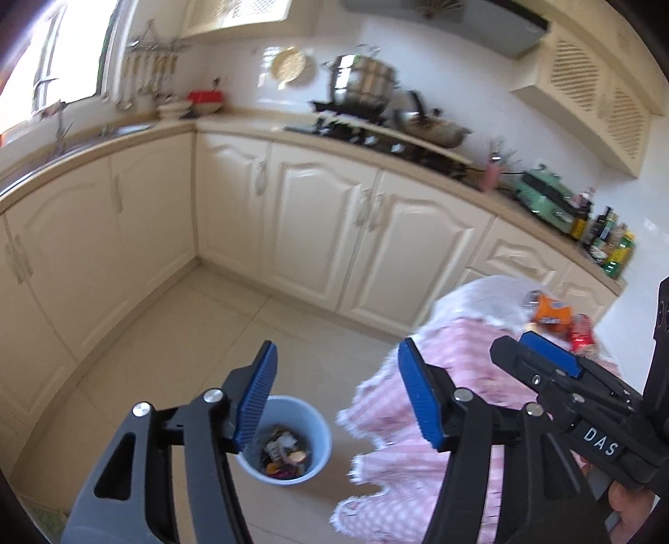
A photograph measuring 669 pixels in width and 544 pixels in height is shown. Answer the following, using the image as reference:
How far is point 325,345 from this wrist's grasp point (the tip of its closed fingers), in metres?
1.016

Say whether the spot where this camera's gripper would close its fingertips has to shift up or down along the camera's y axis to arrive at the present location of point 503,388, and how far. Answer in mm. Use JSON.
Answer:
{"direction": "down", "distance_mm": 96}

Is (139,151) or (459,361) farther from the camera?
(139,151)

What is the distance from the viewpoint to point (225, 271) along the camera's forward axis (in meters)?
1.275

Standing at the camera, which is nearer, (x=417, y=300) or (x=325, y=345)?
(x=417, y=300)

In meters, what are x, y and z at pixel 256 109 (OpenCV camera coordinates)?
(-0.484, -1.031, 1.259)

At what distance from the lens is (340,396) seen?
36.79 inches

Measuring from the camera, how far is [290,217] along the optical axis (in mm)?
963

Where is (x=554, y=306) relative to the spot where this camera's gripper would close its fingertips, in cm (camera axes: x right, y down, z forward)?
(40.8, 1.6, 22.2)

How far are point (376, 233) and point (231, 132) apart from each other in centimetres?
68.6

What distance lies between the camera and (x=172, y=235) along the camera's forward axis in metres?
1.013

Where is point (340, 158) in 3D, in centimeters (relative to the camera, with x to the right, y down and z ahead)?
(1.1, -39.6, 77.9)

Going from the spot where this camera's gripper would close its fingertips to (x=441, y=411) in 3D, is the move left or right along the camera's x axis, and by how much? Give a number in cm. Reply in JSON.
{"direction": "right", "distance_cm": 3.5}

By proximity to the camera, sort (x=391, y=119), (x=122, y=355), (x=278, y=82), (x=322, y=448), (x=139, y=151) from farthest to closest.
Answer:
(x=278, y=82), (x=391, y=119), (x=122, y=355), (x=139, y=151), (x=322, y=448)

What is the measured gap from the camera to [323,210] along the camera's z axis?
35.69 inches

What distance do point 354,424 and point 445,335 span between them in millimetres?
259

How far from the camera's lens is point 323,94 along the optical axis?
1128 mm

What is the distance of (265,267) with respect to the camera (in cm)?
115.0

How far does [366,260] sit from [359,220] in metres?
0.159

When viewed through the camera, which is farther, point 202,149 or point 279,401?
point 202,149

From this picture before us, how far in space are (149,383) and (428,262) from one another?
3.813 feet

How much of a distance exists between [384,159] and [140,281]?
3.559ft

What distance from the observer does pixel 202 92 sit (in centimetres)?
107.1

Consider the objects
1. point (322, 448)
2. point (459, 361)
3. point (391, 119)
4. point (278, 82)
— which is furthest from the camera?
point (278, 82)

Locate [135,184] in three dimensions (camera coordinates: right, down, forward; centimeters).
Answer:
(-74.2, -35.1, 68.7)

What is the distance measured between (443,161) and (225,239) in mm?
1041

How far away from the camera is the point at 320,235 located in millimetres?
970
